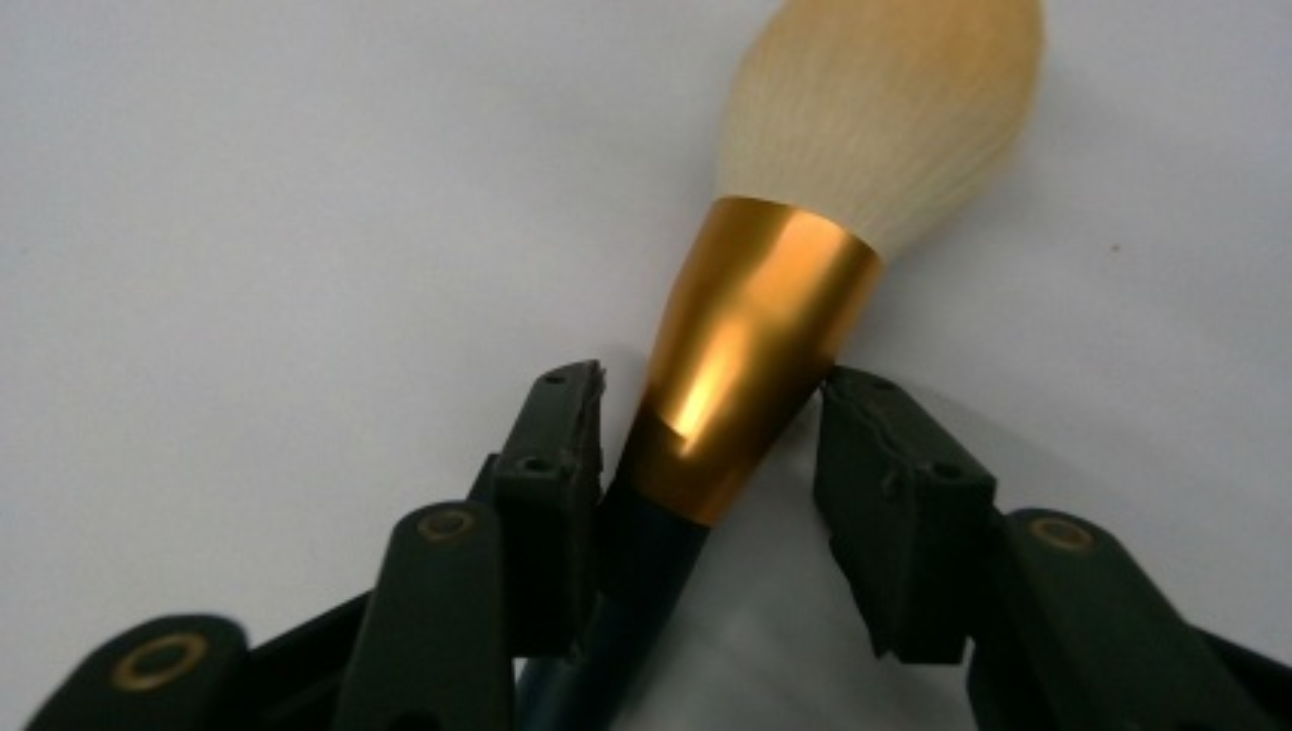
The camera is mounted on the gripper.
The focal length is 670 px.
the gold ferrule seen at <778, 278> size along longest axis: 0.041 m
